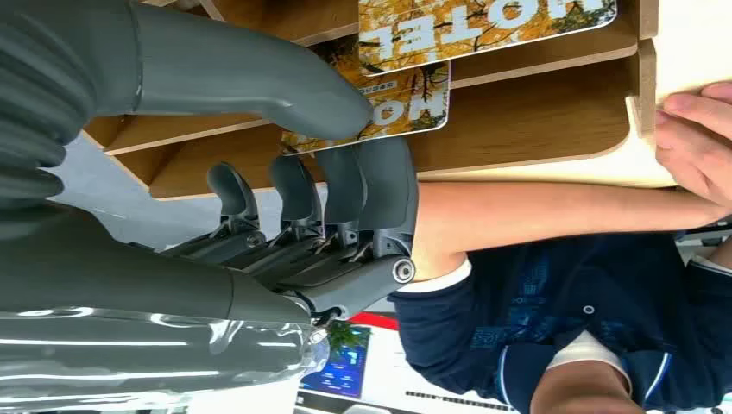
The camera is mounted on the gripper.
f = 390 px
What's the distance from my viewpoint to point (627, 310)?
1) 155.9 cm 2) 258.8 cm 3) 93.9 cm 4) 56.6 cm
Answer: 4
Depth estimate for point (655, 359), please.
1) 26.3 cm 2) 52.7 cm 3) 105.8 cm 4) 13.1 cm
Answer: 2
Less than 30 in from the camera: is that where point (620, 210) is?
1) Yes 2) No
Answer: 1
